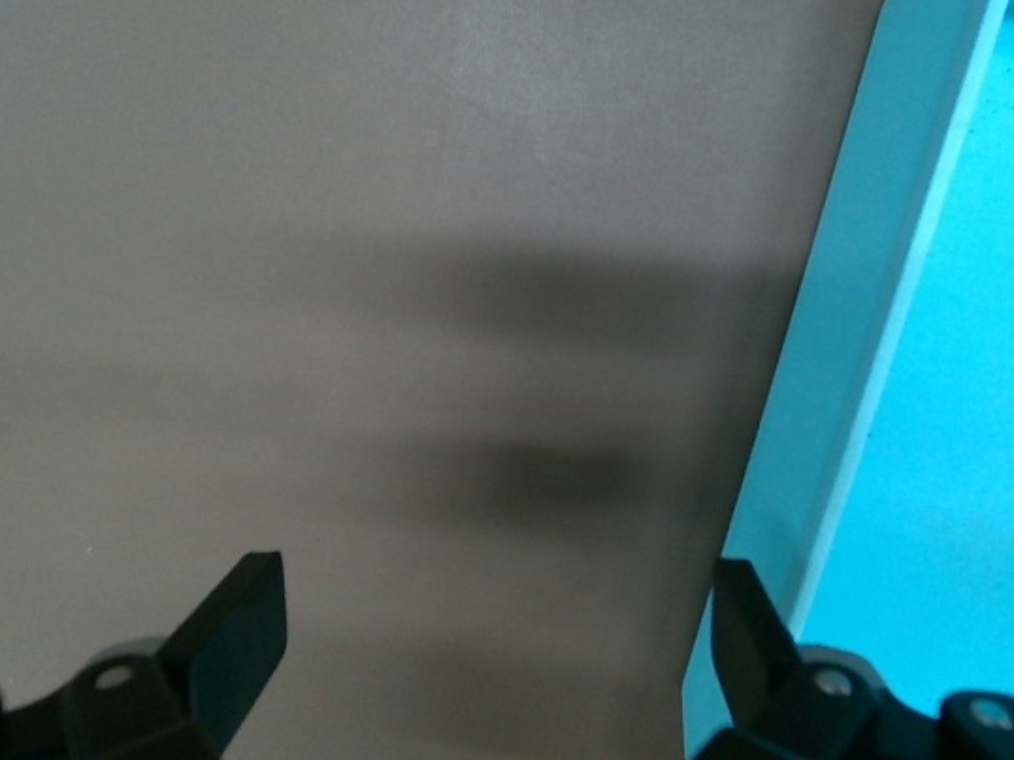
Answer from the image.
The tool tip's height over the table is 0.128 m.
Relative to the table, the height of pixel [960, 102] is 0.100 m.
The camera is 0.278 m above the table.
